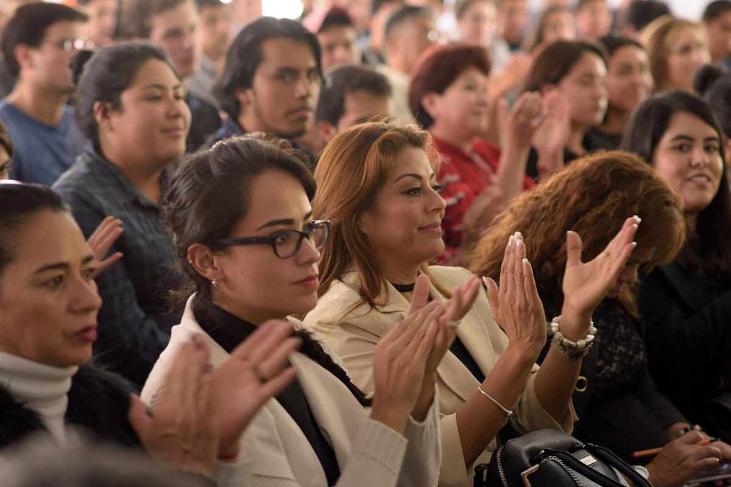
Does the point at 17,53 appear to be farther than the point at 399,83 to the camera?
No

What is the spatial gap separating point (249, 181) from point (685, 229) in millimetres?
1585

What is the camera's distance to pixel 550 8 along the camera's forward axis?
576 cm

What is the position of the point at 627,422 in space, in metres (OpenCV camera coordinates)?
(0.78, 0.54, 2.16)

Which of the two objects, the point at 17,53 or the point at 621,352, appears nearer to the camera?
the point at 621,352

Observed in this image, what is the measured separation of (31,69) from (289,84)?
1.26 meters

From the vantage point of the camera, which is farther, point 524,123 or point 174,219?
point 524,123

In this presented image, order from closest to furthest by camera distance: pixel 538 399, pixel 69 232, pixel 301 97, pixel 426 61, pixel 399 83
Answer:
pixel 69 232 < pixel 538 399 < pixel 301 97 < pixel 426 61 < pixel 399 83

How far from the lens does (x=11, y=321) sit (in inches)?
45.5

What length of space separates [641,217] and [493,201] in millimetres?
835

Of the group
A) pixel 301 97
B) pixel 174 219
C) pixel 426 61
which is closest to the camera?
pixel 174 219

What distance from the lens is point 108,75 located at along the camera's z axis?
2418 mm

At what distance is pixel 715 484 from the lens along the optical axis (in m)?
2.12

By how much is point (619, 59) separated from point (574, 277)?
259 centimetres

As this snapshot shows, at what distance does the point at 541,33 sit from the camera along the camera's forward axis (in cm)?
566

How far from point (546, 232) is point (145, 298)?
1.24 m

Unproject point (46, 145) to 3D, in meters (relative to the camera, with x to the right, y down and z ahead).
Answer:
(-1.41, -0.43, 3.19)

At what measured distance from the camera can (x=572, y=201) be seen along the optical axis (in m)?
2.17

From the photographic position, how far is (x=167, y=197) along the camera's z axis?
1545 millimetres

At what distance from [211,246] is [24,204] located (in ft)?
1.14

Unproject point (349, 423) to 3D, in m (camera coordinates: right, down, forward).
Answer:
(-0.03, 0.37, 1.48)

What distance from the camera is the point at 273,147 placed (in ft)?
4.99

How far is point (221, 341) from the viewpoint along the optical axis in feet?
4.60
